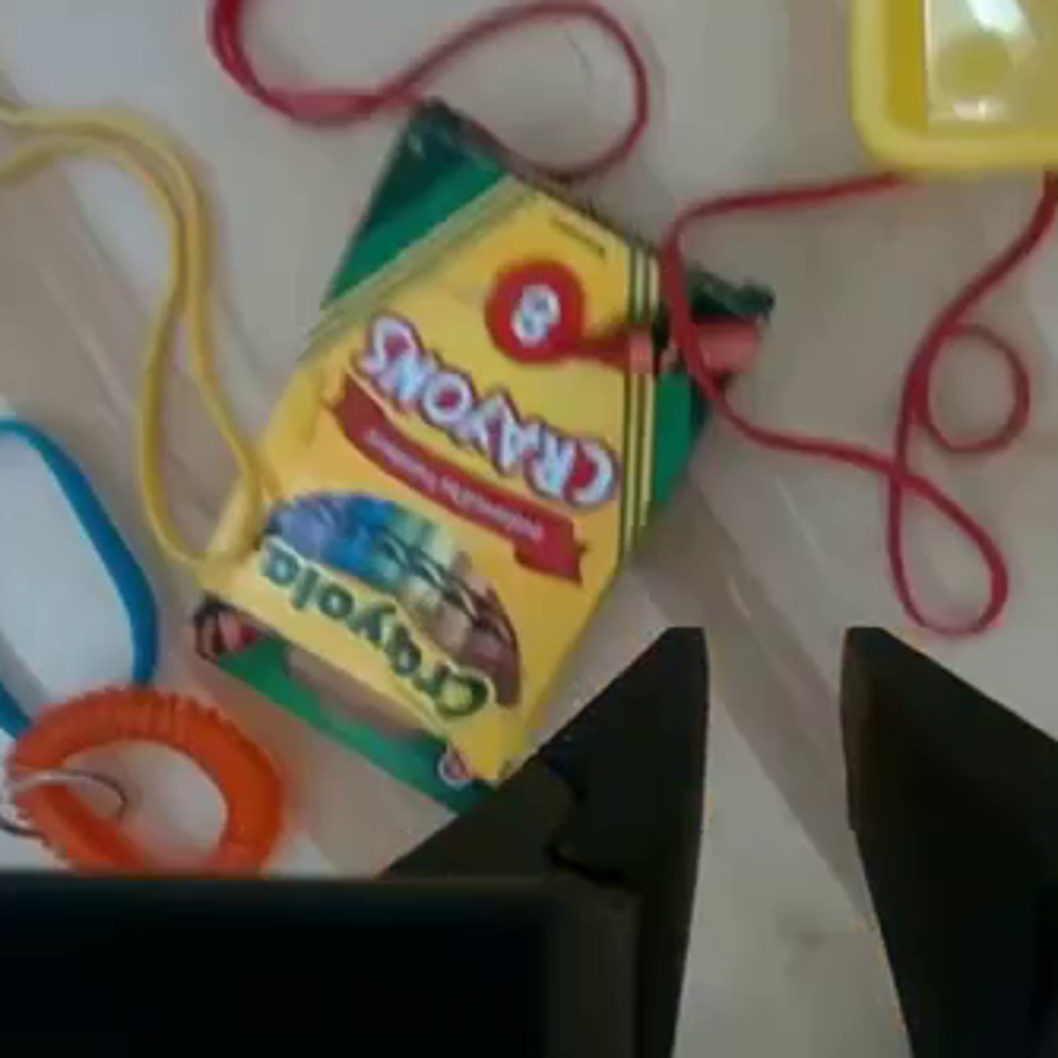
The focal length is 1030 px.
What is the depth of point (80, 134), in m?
0.19
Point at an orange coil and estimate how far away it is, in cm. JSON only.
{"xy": [99, 720], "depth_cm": 20.4}
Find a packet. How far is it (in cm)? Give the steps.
Position in the image: (489, 413)
Edge pixels: (296, 370), (621, 556)
Apparent size = √((621 − 296)² + (556 − 370)²) = 374 px
Actual size ≈ 6.7 cm
Distance from the camera = focal length × actual size / apparent size = 1030 × 6.7 / 374 = 18.5 cm
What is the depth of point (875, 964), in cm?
20.7
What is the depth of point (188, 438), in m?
0.20
